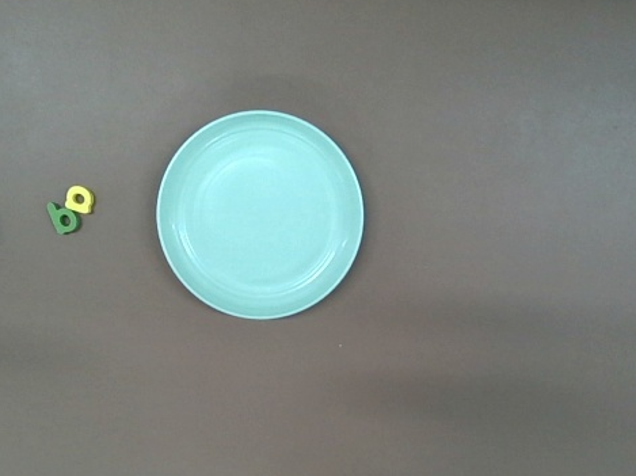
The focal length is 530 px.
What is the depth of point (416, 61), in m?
0.493
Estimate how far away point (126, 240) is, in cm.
53.5
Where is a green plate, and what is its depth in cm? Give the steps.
Position in the image: (261, 216)
Edge pixels: (260, 111), (260, 318)
Apparent span = 318 - 111 = 207 px
Physical span ≈ 19.8 cm
Depth = focal length × physical span / apparent span = 530 × 19.8 / 207 = 50.7 cm
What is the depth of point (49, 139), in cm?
51.2
